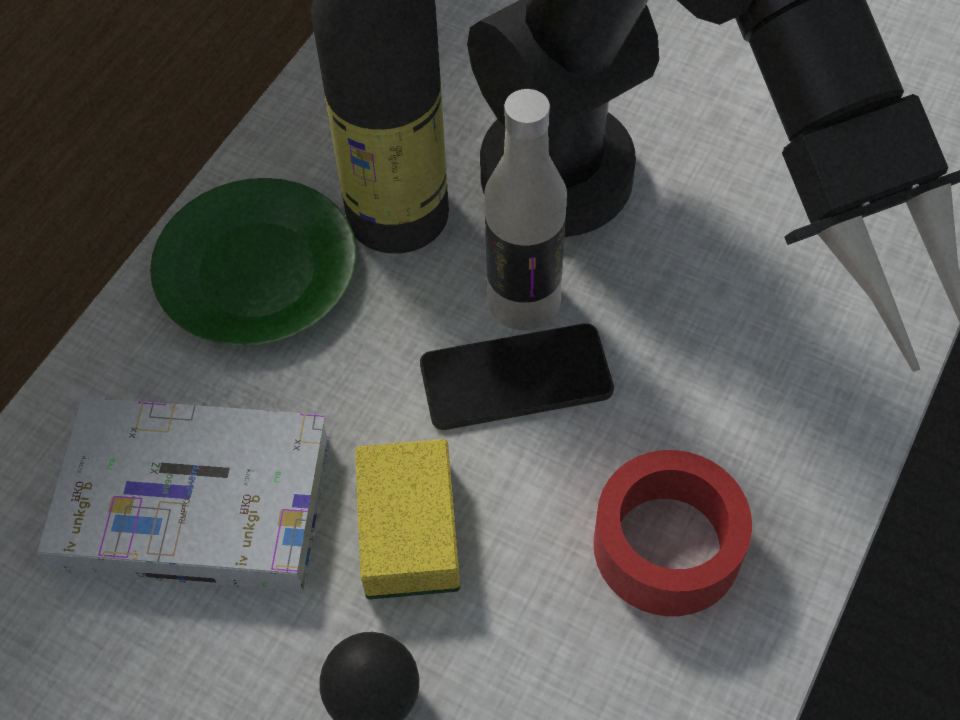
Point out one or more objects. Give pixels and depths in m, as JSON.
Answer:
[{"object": "phone", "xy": [515, 376], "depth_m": 1.027}]

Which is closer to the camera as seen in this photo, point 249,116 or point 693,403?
point 693,403

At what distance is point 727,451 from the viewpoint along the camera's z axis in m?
0.998

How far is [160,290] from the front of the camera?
1.064 metres

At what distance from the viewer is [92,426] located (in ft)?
3.218

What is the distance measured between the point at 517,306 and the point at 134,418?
0.999 ft

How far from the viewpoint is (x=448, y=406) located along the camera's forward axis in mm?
1014

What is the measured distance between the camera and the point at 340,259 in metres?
1.081

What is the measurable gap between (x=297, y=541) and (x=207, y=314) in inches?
9.07

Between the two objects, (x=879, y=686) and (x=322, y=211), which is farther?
(x=879, y=686)

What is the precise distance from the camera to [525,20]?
95.8 centimetres

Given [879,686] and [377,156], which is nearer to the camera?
[377,156]

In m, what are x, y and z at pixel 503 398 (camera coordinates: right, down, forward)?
(0.018, 0.030, 1.017)

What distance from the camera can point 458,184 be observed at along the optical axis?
113.9 cm

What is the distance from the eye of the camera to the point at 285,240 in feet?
3.628

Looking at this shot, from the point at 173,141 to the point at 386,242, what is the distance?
53.7 centimetres

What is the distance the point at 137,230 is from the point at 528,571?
78.4 centimetres

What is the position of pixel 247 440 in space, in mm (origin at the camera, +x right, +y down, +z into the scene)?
(-172, 60, 972)
